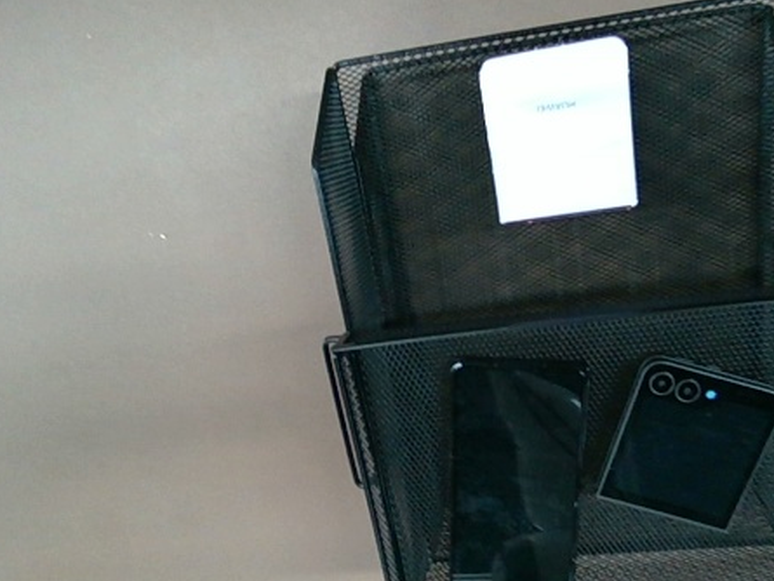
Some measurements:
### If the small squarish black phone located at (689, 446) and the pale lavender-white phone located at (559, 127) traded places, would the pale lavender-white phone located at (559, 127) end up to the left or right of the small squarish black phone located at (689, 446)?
right

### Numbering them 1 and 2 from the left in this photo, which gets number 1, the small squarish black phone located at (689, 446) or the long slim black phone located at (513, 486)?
the long slim black phone

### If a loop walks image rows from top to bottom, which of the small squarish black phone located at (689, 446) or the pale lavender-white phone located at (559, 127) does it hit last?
the small squarish black phone

